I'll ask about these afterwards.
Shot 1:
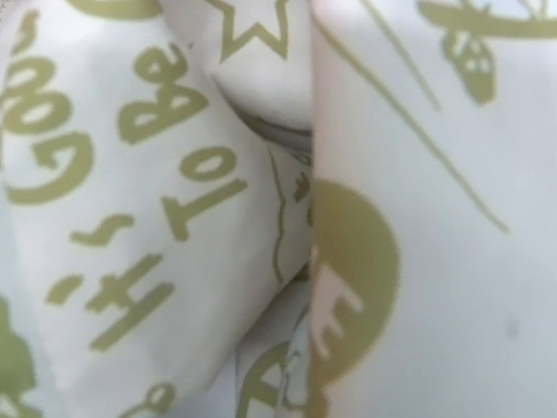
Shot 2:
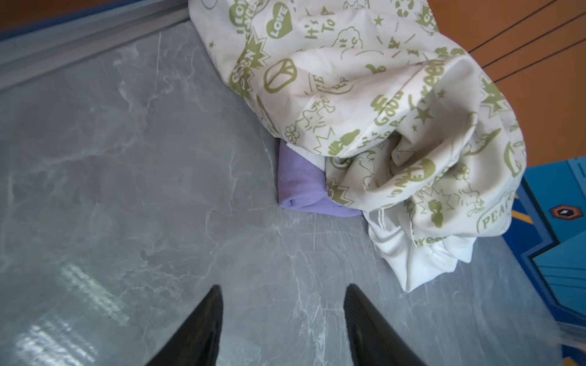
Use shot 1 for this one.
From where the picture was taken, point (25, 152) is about 6.3 centimetres away.
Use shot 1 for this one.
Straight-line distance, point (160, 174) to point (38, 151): 1.4 centimetres.
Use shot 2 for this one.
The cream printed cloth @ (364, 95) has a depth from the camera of 14.6 centimetres.
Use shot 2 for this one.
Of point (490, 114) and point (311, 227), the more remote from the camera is point (311, 227).
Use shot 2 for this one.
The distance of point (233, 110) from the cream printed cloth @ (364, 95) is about 14.4 centimetres.
